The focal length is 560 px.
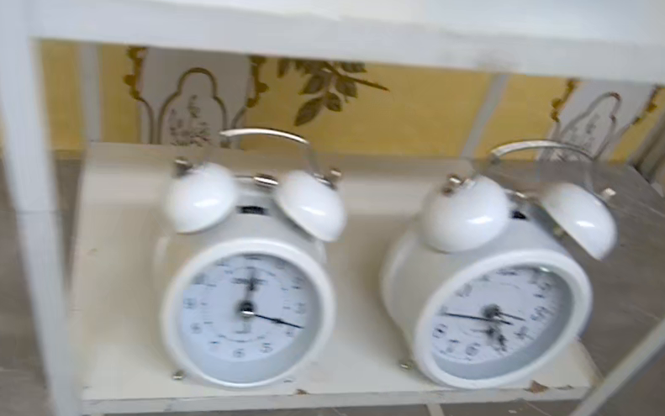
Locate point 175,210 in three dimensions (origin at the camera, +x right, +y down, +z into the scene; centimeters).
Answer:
(-6.2, 0.1, 21.4)

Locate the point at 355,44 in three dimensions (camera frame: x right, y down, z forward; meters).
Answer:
(0.004, -0.040, 0.163)

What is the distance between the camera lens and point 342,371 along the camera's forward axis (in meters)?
0.289

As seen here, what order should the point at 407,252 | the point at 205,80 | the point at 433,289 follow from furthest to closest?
the point at 205,80 > the point at 407,252 > the point at 433,289

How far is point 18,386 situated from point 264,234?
0.995ft

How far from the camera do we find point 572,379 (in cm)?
32.5

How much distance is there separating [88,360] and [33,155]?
13.8cm

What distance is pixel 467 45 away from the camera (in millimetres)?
173

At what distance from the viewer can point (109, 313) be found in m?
0.276

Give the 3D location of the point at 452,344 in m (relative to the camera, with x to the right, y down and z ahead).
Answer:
(0.056, 0.064, 0.283)

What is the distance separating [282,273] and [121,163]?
19.3cm

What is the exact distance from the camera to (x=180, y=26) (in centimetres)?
14.7

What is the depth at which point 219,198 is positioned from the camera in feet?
0.710

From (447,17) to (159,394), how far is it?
0.614 ft

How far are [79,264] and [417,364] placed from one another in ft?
0.613

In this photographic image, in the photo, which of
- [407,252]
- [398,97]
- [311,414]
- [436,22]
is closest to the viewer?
[436,22]

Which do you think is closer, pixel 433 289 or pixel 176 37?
pixel 176 37

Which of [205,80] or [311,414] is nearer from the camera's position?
[311,414]

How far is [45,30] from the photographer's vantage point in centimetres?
13.7

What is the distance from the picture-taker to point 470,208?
0.249 metres

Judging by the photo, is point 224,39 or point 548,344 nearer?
point 224,39

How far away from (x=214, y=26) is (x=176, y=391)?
0.549 ft

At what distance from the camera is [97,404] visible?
240 mm
